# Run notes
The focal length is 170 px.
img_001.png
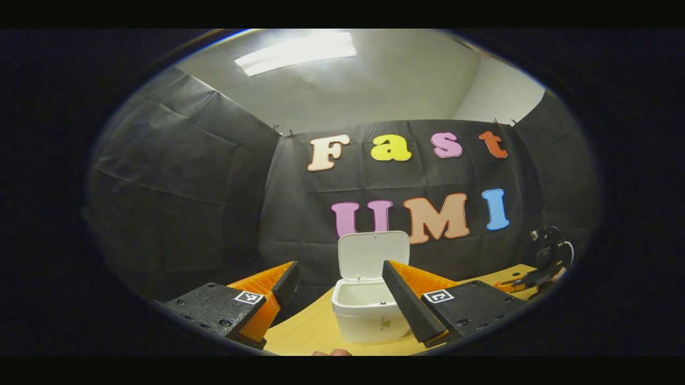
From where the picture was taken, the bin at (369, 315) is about 242 millimeters away.
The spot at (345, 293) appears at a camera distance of 375 millimeters.
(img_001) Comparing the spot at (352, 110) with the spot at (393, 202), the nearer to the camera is the spot at (393, 202).
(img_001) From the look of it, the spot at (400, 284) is 95 millimeters from the camera.
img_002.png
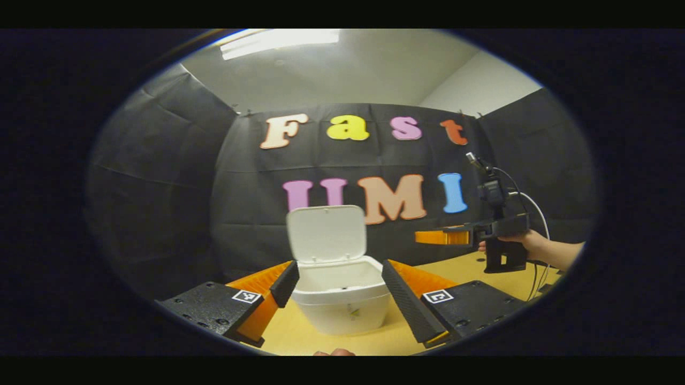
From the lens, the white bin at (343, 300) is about 227 millimeters away.
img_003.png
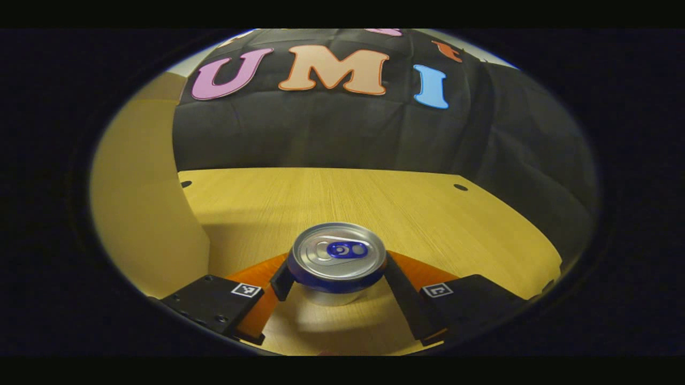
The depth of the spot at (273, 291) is 88 millimeters.
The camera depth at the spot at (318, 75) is 403 millimeters.
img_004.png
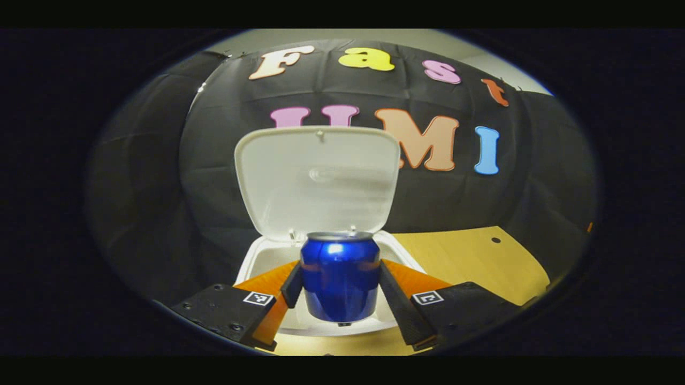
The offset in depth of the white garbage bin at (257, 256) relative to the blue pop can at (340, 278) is 90 millimeters.
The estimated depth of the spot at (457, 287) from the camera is 68 millimeters.
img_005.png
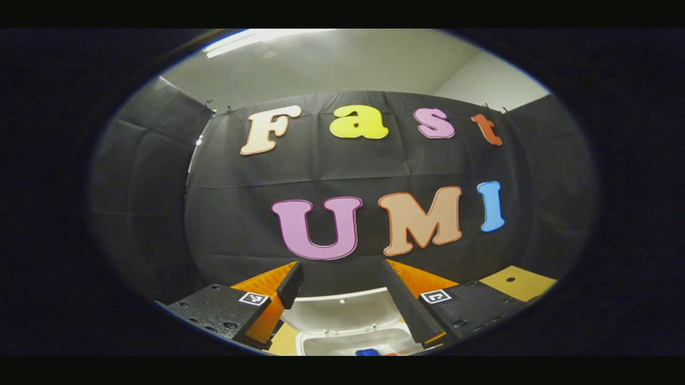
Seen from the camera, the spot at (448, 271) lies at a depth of 542 millimeters.
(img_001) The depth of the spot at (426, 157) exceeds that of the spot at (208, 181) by 254 millimeters.
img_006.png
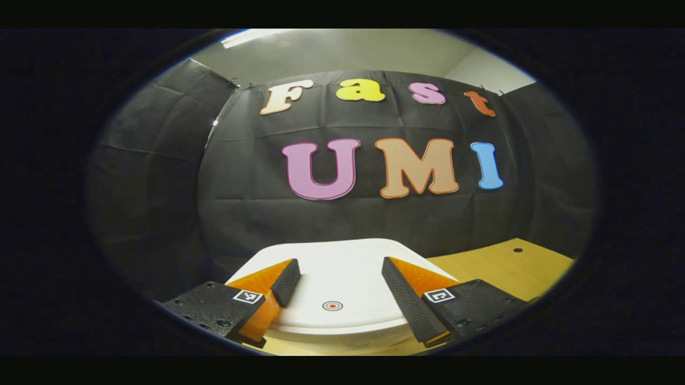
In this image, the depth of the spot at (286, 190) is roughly 644 millimeters.
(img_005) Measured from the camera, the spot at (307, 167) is 594 millimeters away.
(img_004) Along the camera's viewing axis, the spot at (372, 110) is 525 millimeters out.
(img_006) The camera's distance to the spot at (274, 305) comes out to 81 millimeters.
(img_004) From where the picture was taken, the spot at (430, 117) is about 522 millimeters away.
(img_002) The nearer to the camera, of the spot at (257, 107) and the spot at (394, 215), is the spot at (394, 215).
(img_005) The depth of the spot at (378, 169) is 586 millimeters.
